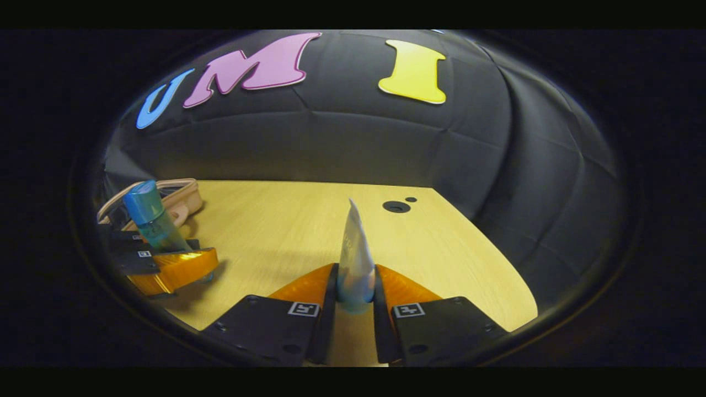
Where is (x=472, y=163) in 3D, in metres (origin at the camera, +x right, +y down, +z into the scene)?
(0.377, -0.174, 0.399)

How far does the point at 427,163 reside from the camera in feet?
1.395

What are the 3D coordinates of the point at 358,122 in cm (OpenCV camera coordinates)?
(1.2, -24.5, 34.5)

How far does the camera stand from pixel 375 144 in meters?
0.393

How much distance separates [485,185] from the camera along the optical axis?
44.0cm

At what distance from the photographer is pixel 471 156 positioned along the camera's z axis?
38.4 centimetres

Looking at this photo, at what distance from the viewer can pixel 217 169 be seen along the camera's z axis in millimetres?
429

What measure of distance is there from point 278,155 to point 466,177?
0.590 meters

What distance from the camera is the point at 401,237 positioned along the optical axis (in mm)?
268

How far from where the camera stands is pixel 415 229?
292 mm

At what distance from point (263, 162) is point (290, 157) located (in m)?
0.098

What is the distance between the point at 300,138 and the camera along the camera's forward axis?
37.7cm

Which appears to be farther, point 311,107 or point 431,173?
point 431,173

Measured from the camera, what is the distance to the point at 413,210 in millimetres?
355

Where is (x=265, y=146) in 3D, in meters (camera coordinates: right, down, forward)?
(-0.251, -0.209, 0.388)

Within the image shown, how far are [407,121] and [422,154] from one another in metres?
0.117

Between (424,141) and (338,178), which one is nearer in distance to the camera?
(424,141)

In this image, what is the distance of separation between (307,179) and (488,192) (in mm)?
649

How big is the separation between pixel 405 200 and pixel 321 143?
0.270 metres

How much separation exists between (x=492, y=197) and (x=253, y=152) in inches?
32.58

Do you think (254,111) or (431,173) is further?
(431,173)
